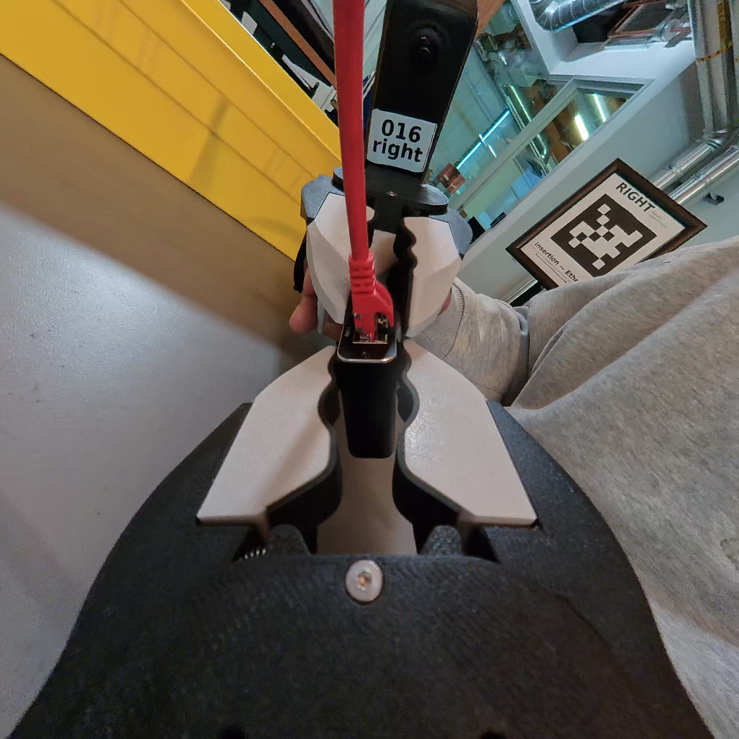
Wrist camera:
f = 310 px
how far away is the narrow black switch at x=366, y=403 from the camera in this shot
(in millimeters) Leave out the unit.
117

At what distance from the camera does pixel x=560, y=615 appear, in millimeters? Leave out the unit.
46

Which of these two is further from the camera: pixel x=40, y=10, pixel x=373, y=20?
pixel x=373, y=20

